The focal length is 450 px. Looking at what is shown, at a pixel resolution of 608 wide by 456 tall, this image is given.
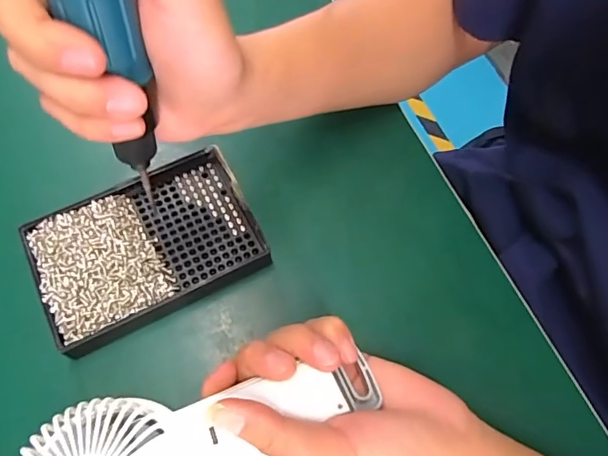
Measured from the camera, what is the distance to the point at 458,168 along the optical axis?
1.335 ft

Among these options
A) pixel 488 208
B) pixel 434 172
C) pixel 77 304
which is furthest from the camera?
pixel 488 208

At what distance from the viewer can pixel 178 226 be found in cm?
29.5

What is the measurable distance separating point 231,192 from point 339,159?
0.09 meters

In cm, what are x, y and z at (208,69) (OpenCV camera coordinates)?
(-4.1, -6.7, 18.9)

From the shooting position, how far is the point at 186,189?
12.06 inches

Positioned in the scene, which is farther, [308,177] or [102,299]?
[308,177]

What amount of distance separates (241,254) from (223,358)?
0.216 feet

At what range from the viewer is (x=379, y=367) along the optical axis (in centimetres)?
26.0

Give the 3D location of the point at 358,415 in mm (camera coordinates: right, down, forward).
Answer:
(25, 90, 217)

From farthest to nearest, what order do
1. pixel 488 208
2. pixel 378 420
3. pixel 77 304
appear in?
1. pixel 488 208
2. pixel 77 304
3. pixel 378 420

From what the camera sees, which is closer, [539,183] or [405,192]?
[405,192]

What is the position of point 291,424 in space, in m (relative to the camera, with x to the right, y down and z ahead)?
(-0.006, 0.087, 0.200)

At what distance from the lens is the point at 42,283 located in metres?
0.26

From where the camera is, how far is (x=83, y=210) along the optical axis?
0.28 metres

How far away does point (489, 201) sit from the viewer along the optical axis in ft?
1.29

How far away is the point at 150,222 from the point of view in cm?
29.5

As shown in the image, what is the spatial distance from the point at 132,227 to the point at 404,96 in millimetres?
223

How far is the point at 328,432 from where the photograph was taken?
0.20 meters

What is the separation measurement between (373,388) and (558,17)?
0.25 m

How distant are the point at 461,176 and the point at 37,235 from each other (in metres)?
0.33

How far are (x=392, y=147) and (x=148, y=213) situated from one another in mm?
186

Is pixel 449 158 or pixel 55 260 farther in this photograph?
pixel 449 158
